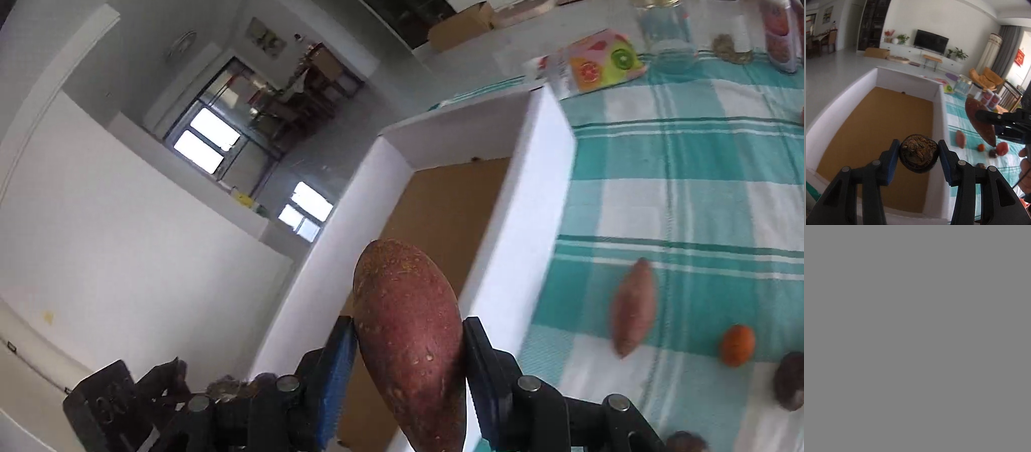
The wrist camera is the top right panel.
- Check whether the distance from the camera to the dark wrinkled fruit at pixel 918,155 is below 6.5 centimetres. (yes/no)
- no
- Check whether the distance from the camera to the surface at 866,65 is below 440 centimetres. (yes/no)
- yes
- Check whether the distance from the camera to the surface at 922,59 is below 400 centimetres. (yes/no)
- yes
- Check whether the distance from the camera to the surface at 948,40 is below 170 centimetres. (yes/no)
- no
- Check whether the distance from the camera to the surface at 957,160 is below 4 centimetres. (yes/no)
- no
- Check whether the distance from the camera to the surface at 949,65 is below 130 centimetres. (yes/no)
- no
